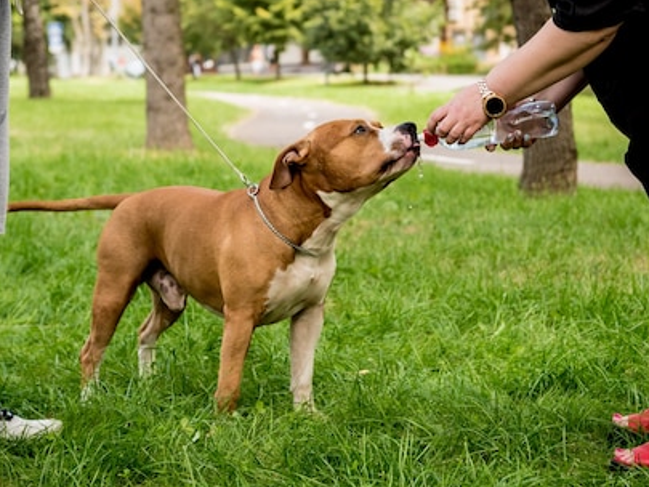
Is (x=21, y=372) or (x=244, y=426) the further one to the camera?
(x=21, y=372)

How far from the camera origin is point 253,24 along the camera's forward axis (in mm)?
45318

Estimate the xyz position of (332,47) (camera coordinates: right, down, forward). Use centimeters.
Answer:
(32, -780, 4056)

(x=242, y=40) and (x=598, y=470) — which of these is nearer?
(x=598, y=470)

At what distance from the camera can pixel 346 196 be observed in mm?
3511

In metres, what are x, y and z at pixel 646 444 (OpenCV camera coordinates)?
(0.90, 0.56, 2.86)

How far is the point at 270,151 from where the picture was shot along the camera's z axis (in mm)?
13076

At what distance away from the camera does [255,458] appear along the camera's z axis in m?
2.95

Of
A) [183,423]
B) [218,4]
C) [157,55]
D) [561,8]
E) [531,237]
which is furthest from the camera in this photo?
[218,4]

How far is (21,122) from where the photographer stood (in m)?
18.4

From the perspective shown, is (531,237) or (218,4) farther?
(218,4)

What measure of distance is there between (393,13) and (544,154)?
32.7 m

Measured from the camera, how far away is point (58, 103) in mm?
24999

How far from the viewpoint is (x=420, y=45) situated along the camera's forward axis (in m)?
41.1

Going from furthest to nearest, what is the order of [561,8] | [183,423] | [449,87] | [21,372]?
[449,87] > [21,372] > [183,423] > [561,8]

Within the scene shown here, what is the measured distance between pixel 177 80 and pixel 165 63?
25 centimetres

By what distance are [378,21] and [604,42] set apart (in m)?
37.8

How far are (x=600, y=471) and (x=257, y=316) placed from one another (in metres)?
1.26

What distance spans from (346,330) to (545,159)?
15.1 feet

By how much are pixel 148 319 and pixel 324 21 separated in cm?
3770

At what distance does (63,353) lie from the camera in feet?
13.9

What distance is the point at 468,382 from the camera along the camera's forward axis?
3.60m

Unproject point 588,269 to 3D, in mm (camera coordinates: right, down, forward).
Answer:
(1426, 142, 5508)
